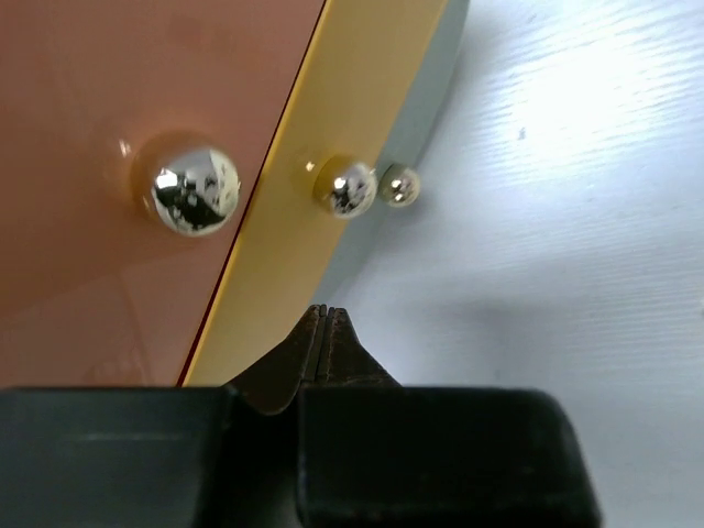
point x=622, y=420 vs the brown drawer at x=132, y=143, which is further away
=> Point x=622, y=420.
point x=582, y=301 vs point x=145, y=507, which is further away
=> Point x=582, y=301.
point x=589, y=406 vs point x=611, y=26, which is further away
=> Point x=589, y=406.
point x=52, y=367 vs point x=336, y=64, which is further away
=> Point x=336, y=64.
